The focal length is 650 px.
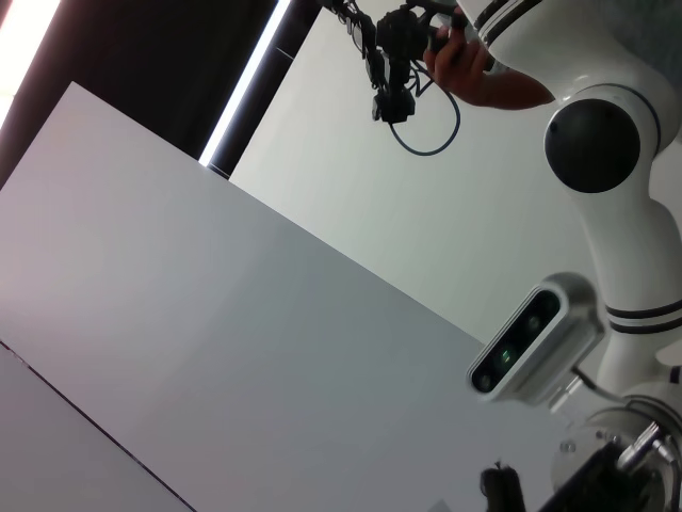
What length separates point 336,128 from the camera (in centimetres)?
267.9

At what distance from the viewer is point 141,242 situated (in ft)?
3.21

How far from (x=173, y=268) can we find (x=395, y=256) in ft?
4.62

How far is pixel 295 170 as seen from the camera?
2906 mm

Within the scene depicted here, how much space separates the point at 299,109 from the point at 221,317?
2262 mm

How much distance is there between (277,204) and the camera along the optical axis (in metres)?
2.94

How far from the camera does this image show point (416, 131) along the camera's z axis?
2.33 m

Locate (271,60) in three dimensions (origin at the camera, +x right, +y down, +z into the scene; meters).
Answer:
(-0.414, -1.315, 4.314)

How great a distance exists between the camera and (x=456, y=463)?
0.81 m

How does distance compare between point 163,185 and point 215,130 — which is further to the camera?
point 215,130

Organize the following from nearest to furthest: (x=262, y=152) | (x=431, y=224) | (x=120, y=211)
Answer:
(x=120, y=211) → (x=431, y=224) → (x=262, y=152)

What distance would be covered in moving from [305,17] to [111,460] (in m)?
3.95

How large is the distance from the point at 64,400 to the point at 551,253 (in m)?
1.60

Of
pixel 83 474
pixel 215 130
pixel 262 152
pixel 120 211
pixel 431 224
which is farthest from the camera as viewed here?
pixel 215 130

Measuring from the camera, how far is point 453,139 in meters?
2.27

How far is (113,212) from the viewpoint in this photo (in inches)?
39.50

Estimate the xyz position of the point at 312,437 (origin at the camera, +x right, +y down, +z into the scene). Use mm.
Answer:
(-28, 236, 857)

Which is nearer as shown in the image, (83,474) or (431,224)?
(83,474)

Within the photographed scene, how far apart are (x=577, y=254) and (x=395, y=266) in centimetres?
59.3

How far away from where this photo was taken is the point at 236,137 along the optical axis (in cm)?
427.5

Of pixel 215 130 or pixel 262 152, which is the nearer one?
pixel 262 152

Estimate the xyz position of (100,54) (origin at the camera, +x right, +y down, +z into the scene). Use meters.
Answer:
(-1.190, -1.043, 3.347)

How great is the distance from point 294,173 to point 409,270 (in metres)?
0.88
